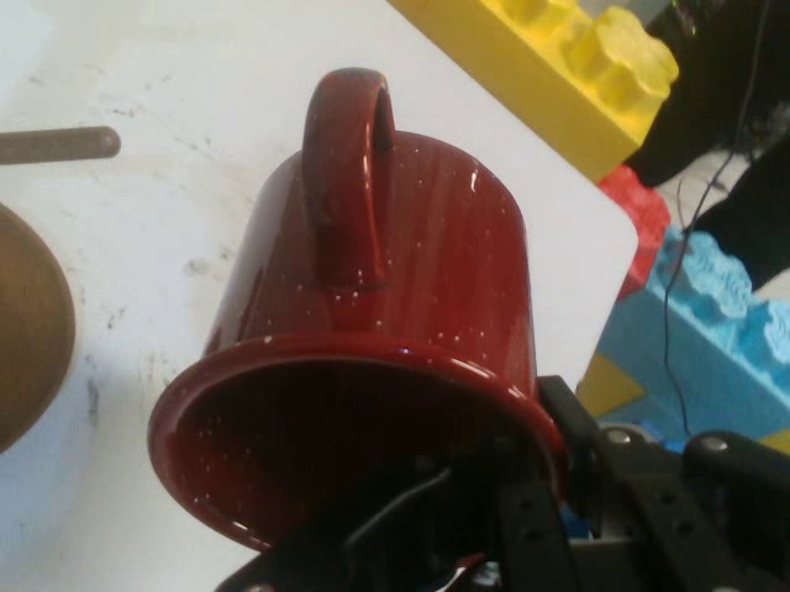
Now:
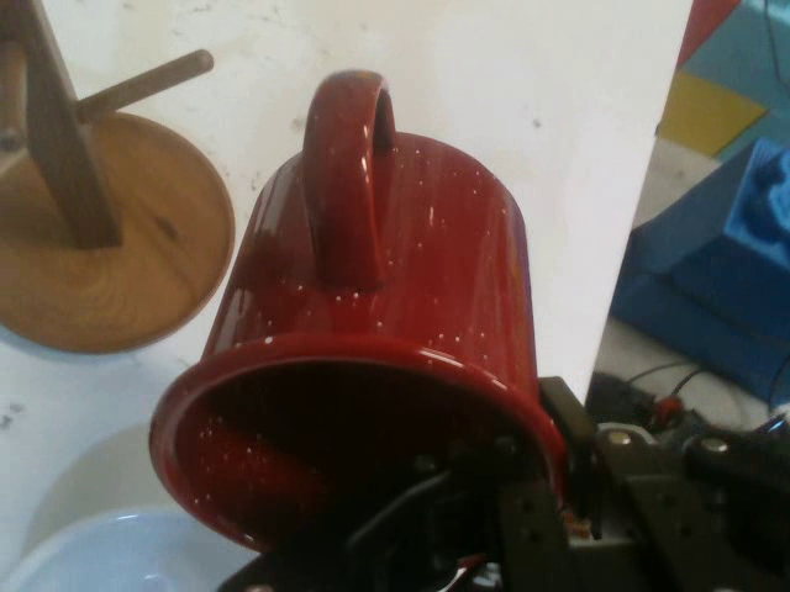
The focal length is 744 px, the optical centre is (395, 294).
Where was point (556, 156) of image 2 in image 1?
hidden
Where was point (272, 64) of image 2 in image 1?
[184, 195]
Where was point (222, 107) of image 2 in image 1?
[107, 222]
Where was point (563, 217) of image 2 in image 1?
hidden
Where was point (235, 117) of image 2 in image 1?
[118, 238]
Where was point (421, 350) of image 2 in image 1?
moved
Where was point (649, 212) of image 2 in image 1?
hidden
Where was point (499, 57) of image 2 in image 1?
hidden
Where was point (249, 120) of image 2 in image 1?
[136, 246]
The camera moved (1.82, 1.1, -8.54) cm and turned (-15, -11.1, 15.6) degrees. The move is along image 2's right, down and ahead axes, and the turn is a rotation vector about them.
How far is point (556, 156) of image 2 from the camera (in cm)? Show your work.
Match in image 1: hidden, so can't triangulate
Depth: about 52.7 cm
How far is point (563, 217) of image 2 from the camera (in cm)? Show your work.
Match in image 1: hidden, so can't triangulate
Depth: about 51.2 cm
